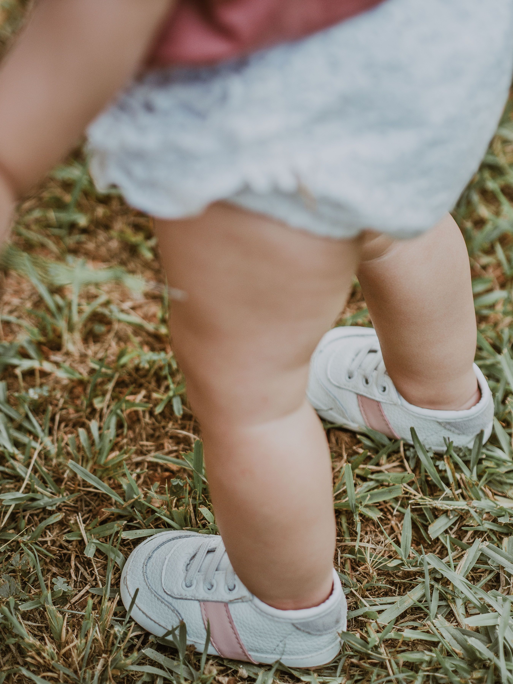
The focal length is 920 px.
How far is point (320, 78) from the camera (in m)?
0.323
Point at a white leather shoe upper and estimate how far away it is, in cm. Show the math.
Pixel: (223, 603)
Edge pixels: (125, 564), (338, 650)
Apparent size = sqrt((338 - 125)^2 + (650 - 564)^2) = 230 px
True size: about 11.5 cm
Distance from the camera = focal length * true size / apparent size = 920 * 11.5 / 230 = 46.0 cm
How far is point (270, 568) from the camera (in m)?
0.413
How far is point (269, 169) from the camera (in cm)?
32.5
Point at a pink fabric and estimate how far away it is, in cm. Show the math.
Pixel: (223, 631)
Edge pixels: (206, 601), (246, 661)
Apparent size = sqrt((246 - 206)^2 + (661 - 601)^2) = 72 px
True size: about 3.6 cm
Distance from the camera = focal length * true size / apparent size = 920 * 3.6 / 72 = 46.0 cm
